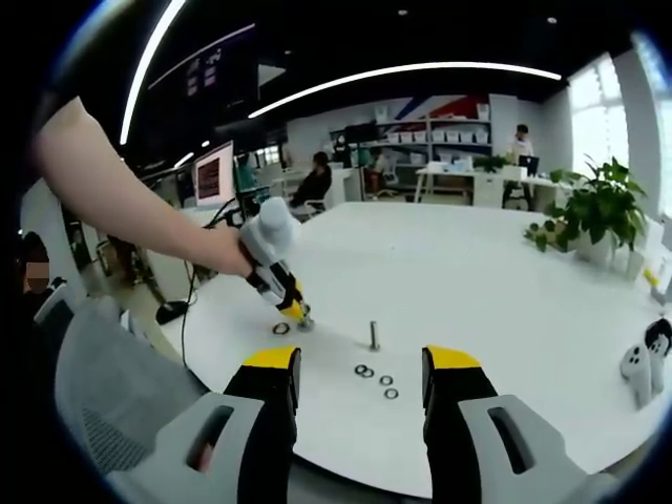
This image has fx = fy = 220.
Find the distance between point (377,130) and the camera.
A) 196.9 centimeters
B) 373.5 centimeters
B
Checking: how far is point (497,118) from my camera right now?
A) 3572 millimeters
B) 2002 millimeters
A
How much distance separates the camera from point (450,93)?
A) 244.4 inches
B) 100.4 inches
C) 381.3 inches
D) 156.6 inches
D
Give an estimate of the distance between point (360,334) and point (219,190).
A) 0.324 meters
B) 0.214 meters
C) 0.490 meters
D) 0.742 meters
D
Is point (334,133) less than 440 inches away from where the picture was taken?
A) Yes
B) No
A
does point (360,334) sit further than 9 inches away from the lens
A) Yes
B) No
A
